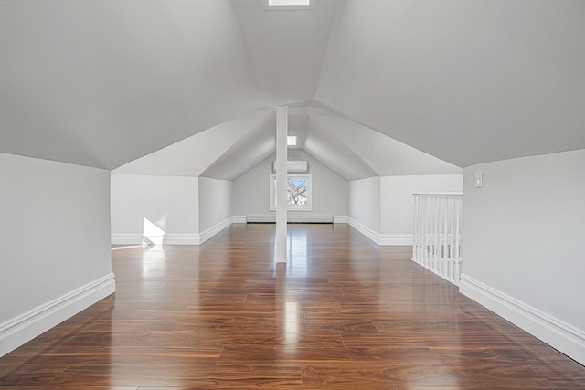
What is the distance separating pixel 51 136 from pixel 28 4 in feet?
3.69

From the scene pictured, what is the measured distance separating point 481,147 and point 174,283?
3306 millimetres

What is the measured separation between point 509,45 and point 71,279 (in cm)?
344

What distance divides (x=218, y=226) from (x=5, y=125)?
6239 millimetres

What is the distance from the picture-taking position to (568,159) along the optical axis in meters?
2.14

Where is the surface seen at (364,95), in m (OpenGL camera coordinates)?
(0.70, 0.97, -3.27)

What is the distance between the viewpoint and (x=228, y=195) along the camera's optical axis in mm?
9547

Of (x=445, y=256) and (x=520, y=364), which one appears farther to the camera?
(x=445, y=256)

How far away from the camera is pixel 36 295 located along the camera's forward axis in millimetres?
2402

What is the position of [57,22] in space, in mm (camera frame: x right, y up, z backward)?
(-1037, 761, -1480)

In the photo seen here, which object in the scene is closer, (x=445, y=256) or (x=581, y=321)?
(x=581, y=321)

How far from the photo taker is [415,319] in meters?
2.70

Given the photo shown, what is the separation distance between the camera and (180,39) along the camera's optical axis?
84.8 inches

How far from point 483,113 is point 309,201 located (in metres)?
8.16

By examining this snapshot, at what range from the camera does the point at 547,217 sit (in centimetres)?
230

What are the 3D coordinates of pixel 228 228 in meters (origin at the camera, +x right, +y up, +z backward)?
(-1.70, -0.89, -8.86)

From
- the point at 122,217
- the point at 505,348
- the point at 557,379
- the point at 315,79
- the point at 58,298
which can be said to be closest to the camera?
the point at 557,379

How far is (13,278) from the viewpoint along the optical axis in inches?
87.4

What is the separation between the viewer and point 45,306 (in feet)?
8.12

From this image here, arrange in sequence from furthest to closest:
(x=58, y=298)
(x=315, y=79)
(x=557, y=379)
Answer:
(x=315, y=79), (x=58, y=298), (x=557, y=379)

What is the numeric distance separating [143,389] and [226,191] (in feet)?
24.7

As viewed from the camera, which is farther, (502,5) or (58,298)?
(58,298)

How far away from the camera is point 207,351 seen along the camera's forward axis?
85.5 inches
